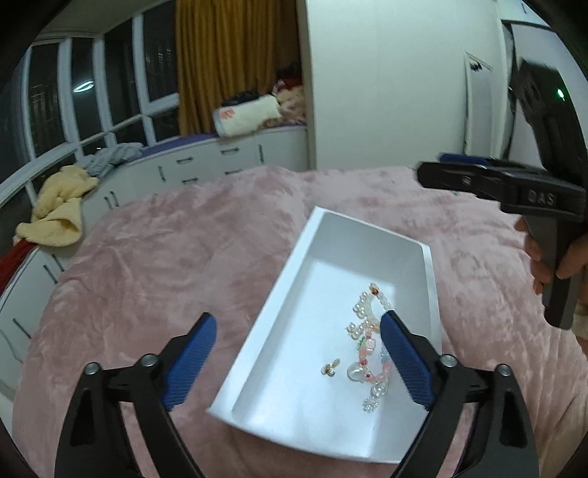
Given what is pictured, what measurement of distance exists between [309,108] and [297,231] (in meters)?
1.095

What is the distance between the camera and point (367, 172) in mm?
772

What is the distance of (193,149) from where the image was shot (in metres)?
1.378

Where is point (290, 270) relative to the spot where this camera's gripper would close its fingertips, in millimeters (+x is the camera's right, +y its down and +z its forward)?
(-5, -18, 100)

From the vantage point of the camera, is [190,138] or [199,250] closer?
[199,250]

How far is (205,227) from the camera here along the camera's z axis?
0.494m

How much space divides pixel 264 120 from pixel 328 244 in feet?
4.287

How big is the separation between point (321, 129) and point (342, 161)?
0.236m

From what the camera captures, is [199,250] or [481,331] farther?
[199,250]

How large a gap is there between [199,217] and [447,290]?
58.4 centimetres

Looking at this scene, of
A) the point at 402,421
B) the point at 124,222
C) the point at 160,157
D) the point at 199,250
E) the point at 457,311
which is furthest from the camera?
the point at 160,157

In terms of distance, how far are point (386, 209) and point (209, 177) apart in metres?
1.392

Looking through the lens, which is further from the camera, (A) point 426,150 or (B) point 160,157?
(B) point 160,157

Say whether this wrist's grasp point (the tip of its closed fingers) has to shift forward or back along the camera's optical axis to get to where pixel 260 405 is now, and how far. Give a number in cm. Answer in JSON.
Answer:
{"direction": "forward", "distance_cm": 7.9}

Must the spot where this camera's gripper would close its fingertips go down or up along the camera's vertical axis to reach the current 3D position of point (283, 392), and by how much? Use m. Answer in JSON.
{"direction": "down", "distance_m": 0.125}

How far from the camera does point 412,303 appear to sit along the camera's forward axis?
0.271 metres

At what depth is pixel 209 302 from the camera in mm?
335

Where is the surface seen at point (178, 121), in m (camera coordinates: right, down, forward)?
(-1.141, -1.278, 1.694)

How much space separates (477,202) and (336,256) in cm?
61.5

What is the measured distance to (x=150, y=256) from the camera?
0.461m

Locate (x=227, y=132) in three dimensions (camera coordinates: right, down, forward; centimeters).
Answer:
(-45.5, -80.8, 129.4)

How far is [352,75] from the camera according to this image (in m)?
0.917

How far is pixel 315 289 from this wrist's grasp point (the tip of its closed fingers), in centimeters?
21.5

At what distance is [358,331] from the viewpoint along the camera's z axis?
0.293 meters

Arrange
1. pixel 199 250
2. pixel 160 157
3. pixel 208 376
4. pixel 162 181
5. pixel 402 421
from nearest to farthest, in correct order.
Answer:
pixel 402 421, pixel 208 376, pixel 199 250, pixel 160 157, pixel 162 181

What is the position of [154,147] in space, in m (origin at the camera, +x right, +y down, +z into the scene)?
(-1.304, -0.984, 1.613)

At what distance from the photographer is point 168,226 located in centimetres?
54.2
